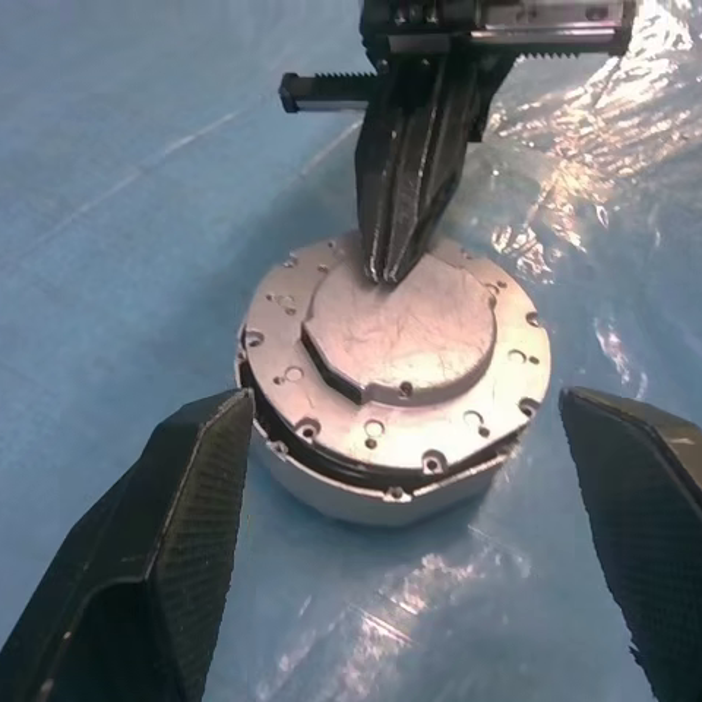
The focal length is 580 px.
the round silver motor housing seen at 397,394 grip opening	8.9 centimetres
